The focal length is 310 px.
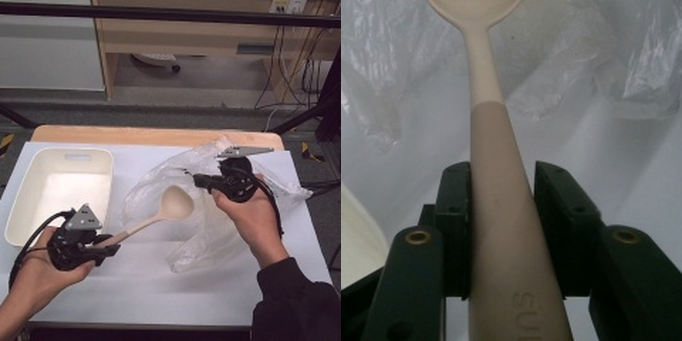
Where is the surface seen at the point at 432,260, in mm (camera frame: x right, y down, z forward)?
(-16, 18, 61)

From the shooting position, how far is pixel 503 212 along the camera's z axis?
8.2 cm

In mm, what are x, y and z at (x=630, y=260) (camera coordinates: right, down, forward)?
(23, 18, 63)

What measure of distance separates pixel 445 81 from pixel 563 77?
10.4cm

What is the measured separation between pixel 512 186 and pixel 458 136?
0.522ft

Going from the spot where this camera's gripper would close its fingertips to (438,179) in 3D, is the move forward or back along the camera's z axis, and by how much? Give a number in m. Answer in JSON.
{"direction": "forward", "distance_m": 0.108}

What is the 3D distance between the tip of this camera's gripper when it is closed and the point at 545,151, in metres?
0.137

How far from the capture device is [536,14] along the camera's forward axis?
30.2cm

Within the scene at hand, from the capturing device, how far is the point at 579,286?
0.075 metres

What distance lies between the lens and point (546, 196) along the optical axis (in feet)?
0.291

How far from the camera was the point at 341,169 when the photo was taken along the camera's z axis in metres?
0.214

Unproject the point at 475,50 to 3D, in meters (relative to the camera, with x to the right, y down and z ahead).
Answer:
(-0.021, -0.068, 0.174)

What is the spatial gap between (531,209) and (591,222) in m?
0.019

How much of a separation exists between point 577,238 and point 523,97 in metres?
0.207

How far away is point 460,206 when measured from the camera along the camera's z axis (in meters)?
0.076

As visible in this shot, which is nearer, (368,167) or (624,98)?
(624,98)

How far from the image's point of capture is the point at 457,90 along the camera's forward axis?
0.848 ft

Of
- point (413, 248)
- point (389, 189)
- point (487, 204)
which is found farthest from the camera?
point (389, 189)

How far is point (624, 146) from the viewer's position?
0.258 m

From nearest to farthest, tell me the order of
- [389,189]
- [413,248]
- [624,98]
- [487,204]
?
[413,248] < [487,204] < [624,98] < [389,189]

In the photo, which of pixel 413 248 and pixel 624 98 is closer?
pixel 413 248

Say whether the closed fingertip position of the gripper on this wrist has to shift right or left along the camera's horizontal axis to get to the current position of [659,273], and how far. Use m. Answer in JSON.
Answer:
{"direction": "right", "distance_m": 0.033}

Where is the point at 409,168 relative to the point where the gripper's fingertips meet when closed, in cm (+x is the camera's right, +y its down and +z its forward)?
(-7.0, -0.9, 10.9)

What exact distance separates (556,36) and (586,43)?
0.093 feet

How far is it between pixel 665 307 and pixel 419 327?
0.128 feet

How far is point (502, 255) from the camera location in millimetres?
71

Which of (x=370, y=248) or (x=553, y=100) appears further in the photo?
(x=553, y=100)
